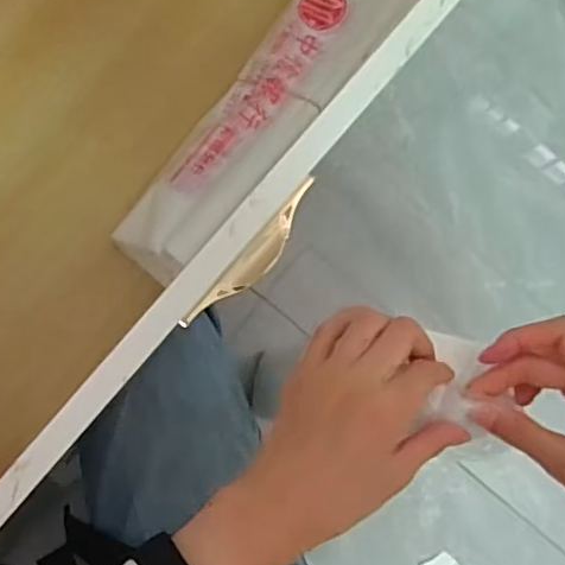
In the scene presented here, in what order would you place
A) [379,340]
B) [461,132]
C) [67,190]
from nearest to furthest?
[379,340] → [67,190] → [461,132]

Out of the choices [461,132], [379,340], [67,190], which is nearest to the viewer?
[379,340]

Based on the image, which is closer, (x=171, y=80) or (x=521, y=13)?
(x=171, y=80)

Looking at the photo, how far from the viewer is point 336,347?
1.239 feet

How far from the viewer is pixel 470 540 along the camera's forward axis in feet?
2.638

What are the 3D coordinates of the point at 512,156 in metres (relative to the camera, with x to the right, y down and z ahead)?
(0.257, -0.141, 0.884)

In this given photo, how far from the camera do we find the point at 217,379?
601mm

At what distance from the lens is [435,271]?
2.743ft

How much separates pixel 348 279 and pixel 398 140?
18.8cm

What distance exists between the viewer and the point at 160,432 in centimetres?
53.4

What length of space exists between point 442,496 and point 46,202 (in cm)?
56.4

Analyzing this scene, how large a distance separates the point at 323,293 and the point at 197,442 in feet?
1.046

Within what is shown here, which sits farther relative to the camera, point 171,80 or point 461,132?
point 461,132

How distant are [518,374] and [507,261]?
47.5 centimetres

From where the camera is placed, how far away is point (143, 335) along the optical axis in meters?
0.319

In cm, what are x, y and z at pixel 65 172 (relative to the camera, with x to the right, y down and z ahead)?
(-16.7, -8.4, 50.3)

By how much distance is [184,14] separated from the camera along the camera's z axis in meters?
0.540

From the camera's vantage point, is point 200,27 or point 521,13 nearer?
point 200,27

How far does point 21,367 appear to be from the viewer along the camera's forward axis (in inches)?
18.99

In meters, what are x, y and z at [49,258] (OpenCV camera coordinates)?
(-0.181, -0.019, 0.498)

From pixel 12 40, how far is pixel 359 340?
1.089ft

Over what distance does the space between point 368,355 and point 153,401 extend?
0.246 metres

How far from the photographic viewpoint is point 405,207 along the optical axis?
2.819 ft
